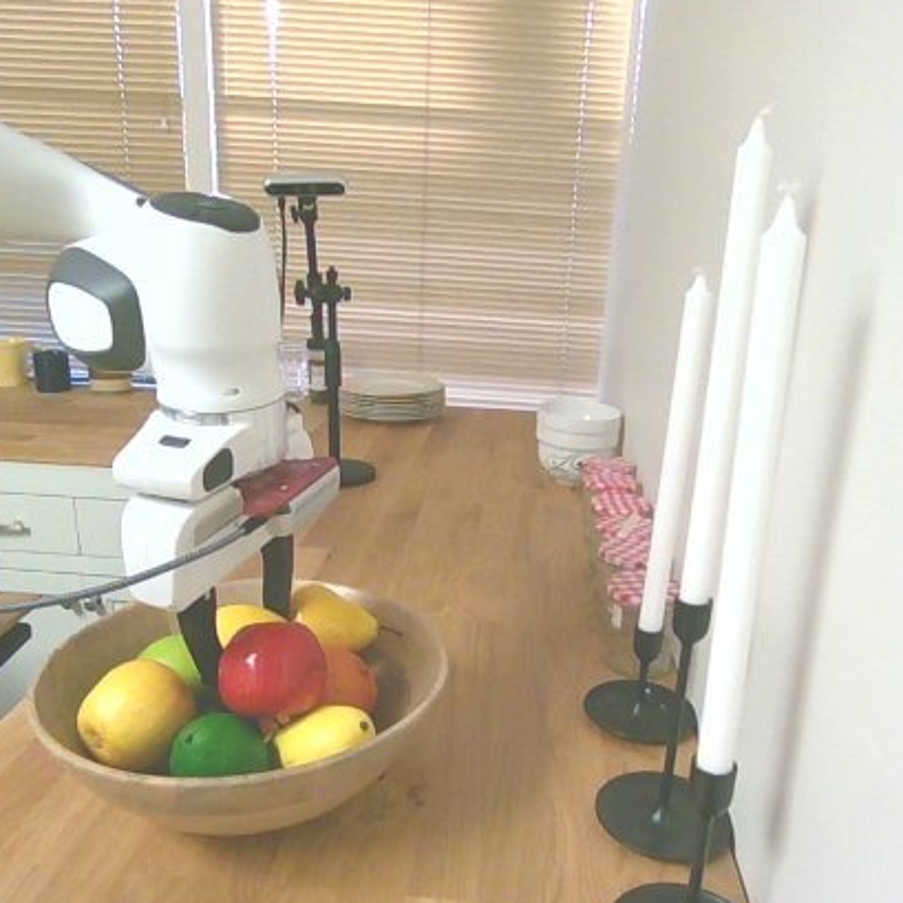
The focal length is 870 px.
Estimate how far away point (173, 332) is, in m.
0.552
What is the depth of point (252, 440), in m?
0.586
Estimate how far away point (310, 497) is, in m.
0.718
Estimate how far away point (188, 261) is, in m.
0.533
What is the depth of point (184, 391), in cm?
57.0
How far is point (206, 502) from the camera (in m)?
0.571
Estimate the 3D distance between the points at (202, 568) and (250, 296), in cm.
18.6
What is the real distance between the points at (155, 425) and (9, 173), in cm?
27.1
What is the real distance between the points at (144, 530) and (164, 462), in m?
0.046
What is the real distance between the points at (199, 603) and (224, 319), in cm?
20.1
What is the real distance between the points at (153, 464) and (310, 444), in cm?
16.9
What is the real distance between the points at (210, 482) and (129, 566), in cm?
7.8
